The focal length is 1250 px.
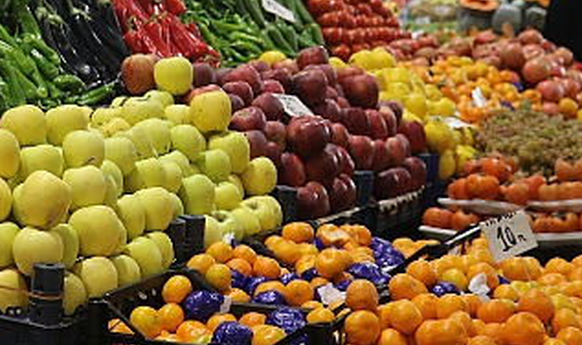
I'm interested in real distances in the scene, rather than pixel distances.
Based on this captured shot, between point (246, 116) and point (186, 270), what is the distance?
1170 millimetres

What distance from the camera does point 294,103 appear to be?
15.4ft

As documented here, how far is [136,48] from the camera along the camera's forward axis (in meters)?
5.87

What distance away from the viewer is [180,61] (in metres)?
4.44

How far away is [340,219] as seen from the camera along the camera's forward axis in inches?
174

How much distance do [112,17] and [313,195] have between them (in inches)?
80.8

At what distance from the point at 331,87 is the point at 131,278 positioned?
2157mm

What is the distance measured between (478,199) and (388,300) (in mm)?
2249

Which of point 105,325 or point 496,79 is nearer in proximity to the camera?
point 105,325

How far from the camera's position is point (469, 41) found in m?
8.00

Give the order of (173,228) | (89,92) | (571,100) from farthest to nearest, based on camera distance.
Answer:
1. (571,100)
2. (89,92)
3. (173,228)

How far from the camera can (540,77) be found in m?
7.14

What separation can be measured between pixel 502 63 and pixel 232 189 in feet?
12.4

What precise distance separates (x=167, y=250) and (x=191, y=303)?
350 mm

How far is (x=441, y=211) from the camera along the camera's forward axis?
507 cm

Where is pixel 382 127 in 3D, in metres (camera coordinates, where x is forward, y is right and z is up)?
(5.08, 0.37, 0.18)

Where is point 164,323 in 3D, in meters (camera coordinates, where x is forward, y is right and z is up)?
(2.96, -0.30, -0.36)

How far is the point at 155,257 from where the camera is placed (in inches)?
128

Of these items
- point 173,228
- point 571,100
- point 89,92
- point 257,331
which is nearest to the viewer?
point 257,331

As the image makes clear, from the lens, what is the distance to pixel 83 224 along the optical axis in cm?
305

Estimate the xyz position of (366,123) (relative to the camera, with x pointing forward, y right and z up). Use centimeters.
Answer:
(503, 30, 19)

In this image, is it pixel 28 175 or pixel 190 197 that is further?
pixel 190 197

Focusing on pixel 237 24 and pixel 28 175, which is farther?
pixel 237 24
